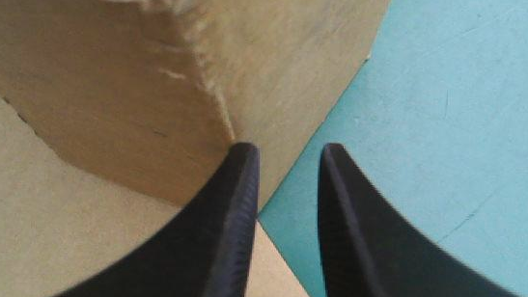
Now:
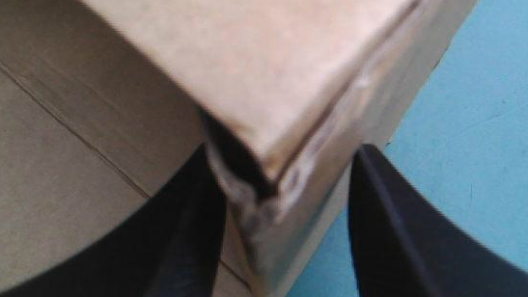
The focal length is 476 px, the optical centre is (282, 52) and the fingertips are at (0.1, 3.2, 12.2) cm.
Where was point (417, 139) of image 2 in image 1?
[394, 54]
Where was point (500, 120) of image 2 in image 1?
[476, 32]
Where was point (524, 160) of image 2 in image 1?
[499, 69]
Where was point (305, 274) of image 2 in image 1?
[289, 178]
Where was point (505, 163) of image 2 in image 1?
[480, 73]
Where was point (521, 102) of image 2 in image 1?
[497, 14]
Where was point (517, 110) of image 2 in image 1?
[493, 22]
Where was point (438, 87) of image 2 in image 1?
[415, 3]
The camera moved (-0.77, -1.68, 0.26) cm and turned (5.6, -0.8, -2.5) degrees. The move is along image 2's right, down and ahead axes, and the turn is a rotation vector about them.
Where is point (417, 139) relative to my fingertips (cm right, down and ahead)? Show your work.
Match in image 1: (394, 54)
Lens distortion: small
Corrected for the turn = (394, 54) rotated by (-5.6, 0.8, 2.5) degrees = (400, 106)
Disparity in y = 106 − 139 = -33 px
Pixels from centre = 106 − 52 = 54 px
Depth = (focal length × move down − pixels from centre × move ahead) ÷ disparity = (476 × (-1.68) − 54 × 0.26) ÷ (-33) = (-799.68 − 14.04) ÷ (-33) = -813.72 ÷ (-33) = 24.7 cm
Right of the camera = (x − centre x) × depth ÷ focal length = (417 − 282) × 24.7 ÷ 476 = 7.0 cm
Down from the camera = (y − centre y) × depth ÷ focal length = (139 − 52) × 24.7 ÷ 476 = 4.5 cm
From the fingertips = (right, down, depth) − fingertips = (7.0, 4.5, 24.7) − (0.1, 3.2, 12.2) = (6.9, 1.3, 12.5) cm
Between the fingers? no
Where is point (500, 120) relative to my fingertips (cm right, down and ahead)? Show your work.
Match in image 1: (476, 32)
Lens distortion: small
Corrected for the turn = (476, 32) rotated by (-5.6, 0.8, 2.5) degrees = (484, 87)
Disparity in y = 87 − 120 = -33 px
Pixels from centre = 87 − 52 = 35 px
Depth = (focal length × move down − pixels from centre × move ahead) ÷ disparity = (476 × (-1.68) − 35 × 0.26) ÷ (-33) = (-799.68 − 9.1) ÷ (-33) = -808.78 ÷ (-33) = 24.5 cm
Right of the camera = (x − centre x) × depth ÷ focal length = (500 − 282) × 24.5 ÷ 476 = 11.2 cm
Down from the camera = (y − centre y) × depth ÷ focal length = (120 − 52) × 24.5 ÷ 476 = 3.5 cm
From the fingertips = (right, down, depth) − fingertips = (11.2, 3.5, 24.5) − (0.1, 3.2, 12.2) = (11.1, 0.3, 12.3) cm
Between the fingers? no
